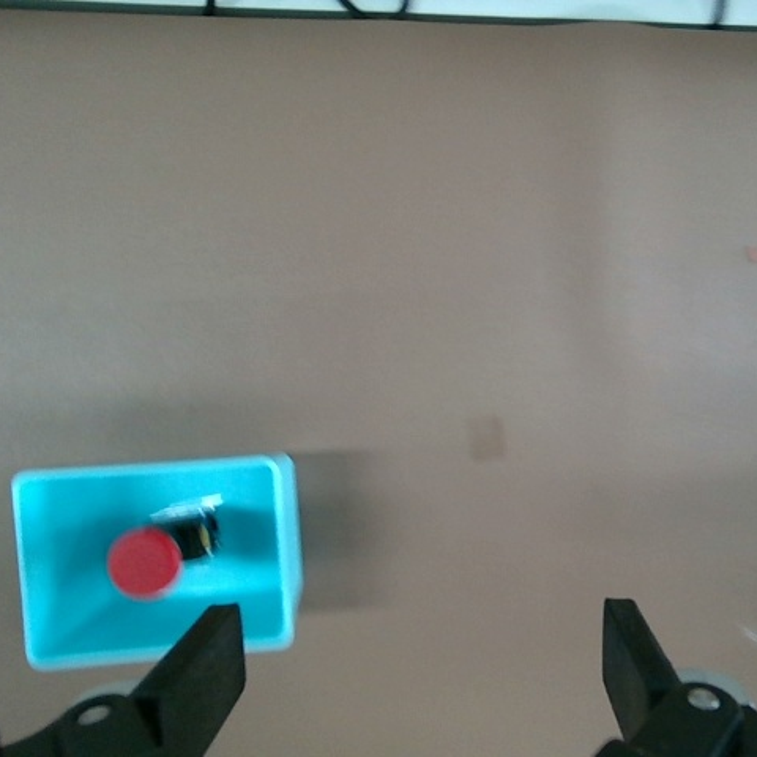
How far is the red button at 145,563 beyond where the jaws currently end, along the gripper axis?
16.3 centimeters.

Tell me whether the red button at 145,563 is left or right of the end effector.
The answer is left.

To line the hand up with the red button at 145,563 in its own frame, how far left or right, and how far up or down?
Move 16.4 centimeters left and 5.0 centimeters down.

